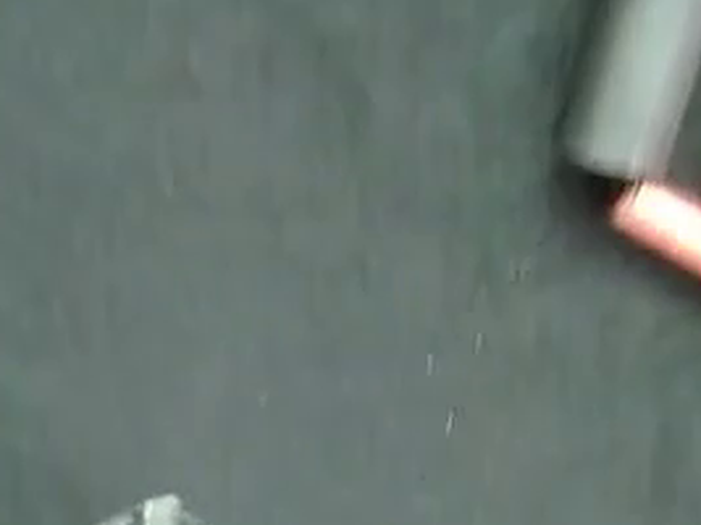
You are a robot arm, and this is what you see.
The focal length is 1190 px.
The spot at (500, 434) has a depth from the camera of 0.214 m.
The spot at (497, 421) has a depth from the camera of 0.213 m.
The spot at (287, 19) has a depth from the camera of 0.195 m.
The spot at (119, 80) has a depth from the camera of 0.195 m.
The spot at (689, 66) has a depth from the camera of 0.194 m.
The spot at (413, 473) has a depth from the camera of 0.214 m.
